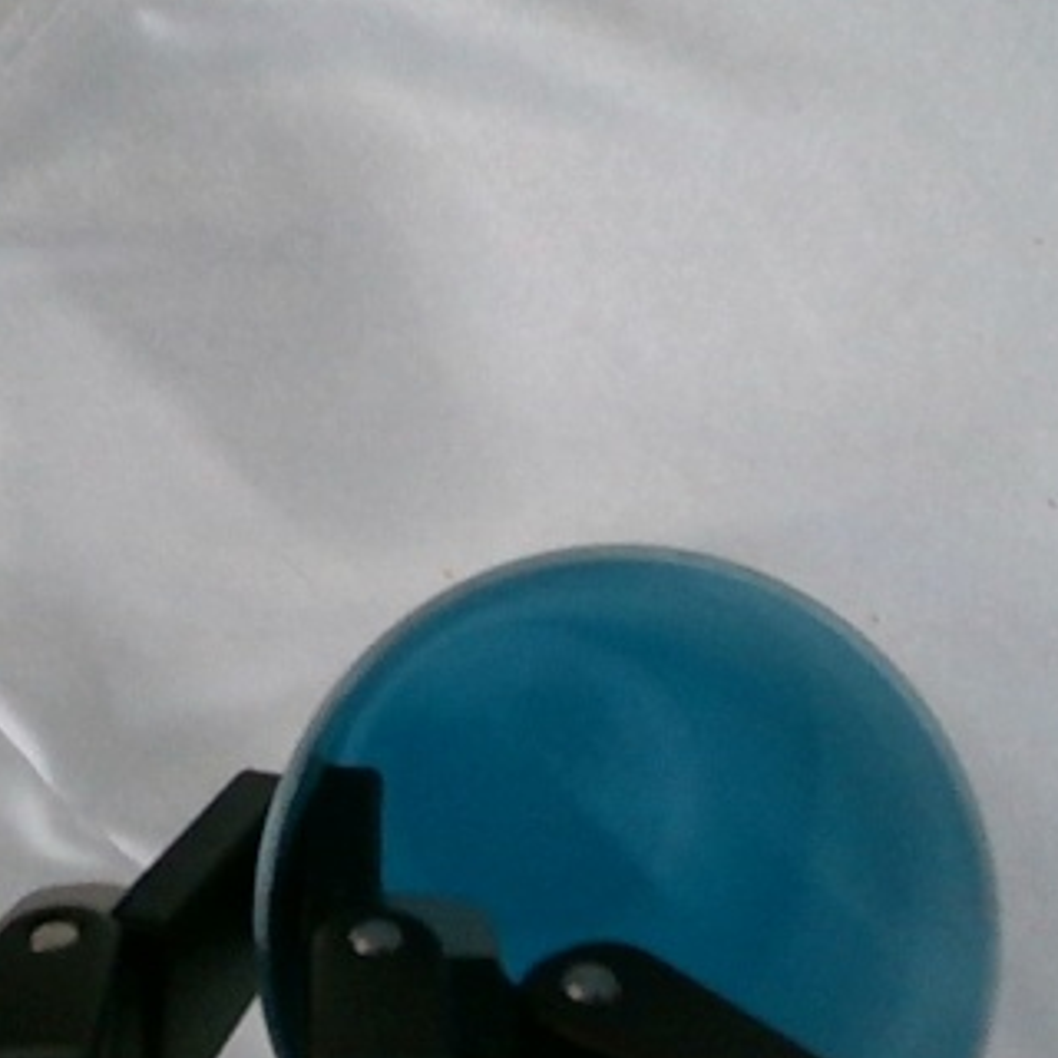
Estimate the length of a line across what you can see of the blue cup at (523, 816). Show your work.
Physical size: about 8.9 cm
Edges: (274, 796), (986, 854)
Apparent size = sqrt((986 - 274)^2 + (854 - 796)^2) = 714 px
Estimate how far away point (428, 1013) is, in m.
0.108
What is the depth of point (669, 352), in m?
0.300
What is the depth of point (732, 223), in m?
0.292
